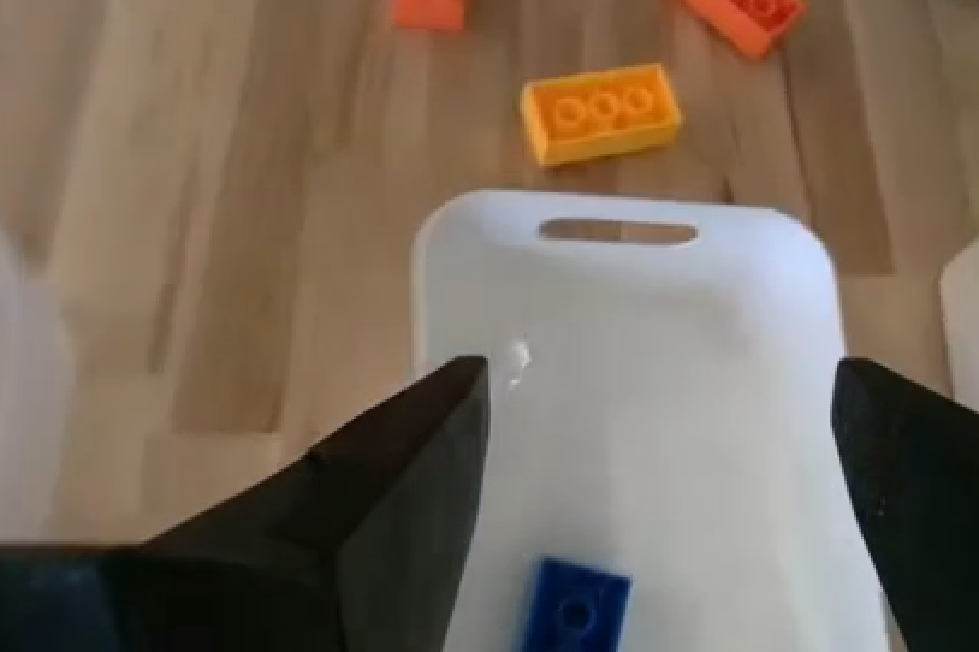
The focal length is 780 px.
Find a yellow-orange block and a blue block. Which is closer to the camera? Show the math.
Yellow-orange block: pixel (602, 114), depth ~ 34.5 cm
Blue block: pixel (568, 643), depth ~ 25.6 cm
Compare the depths: 25.6 < 34.5
Closer to the camera: blue block
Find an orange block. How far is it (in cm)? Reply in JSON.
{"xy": [746, 3], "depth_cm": 37.8}
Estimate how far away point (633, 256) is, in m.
0.293
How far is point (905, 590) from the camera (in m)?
0.088
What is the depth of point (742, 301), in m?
0.318
